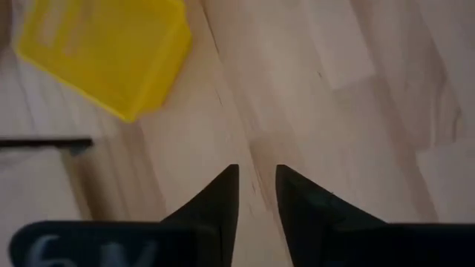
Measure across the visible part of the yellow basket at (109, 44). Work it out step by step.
Physical size ≈ 14.6 cm
Edge pixels: (30, 60), (182, 60)
Apparent size = 182 - 30 = 152 px
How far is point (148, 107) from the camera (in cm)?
22.8
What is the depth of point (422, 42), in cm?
20.8
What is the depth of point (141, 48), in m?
0.257
